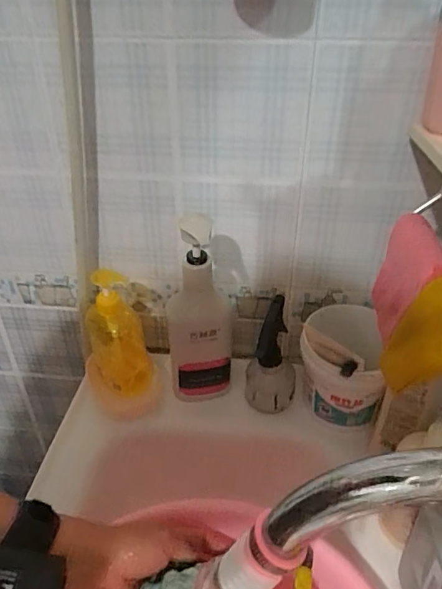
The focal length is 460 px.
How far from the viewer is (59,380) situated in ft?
2.598

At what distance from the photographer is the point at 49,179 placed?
590 millimetres

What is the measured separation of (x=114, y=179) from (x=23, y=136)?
12.1cm

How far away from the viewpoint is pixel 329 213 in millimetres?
565

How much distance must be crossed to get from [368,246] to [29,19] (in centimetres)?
46.3

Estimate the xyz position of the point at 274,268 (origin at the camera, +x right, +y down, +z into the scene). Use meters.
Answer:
(0.073, -0.036, 0.621)

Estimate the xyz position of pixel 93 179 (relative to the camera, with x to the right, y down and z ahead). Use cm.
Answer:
(-16.3, -14.6, 58.5)

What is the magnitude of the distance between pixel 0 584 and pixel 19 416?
60.2 cm

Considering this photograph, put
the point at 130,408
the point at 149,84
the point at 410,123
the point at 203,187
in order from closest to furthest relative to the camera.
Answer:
the point at 410,123 < the point at 149,84 < the point at 203,187 < the point at 130,408

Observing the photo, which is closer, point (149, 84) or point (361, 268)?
point (149, 84)

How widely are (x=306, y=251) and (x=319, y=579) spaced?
1.203ft

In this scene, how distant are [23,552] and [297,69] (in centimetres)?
49.9

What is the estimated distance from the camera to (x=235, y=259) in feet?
2.041

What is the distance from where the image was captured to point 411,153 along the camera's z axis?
48.9 centimetres

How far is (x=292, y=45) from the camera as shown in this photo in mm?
468

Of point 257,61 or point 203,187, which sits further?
point 203,187

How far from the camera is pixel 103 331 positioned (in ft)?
1.998

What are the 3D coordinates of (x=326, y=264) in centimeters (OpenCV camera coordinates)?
(13.9, -4.0, 60.3)

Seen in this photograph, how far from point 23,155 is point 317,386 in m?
0.474

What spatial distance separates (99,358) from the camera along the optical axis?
2.094 ft

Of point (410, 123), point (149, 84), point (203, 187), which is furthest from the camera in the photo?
point (203, 187)

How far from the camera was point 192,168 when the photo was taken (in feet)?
1.835
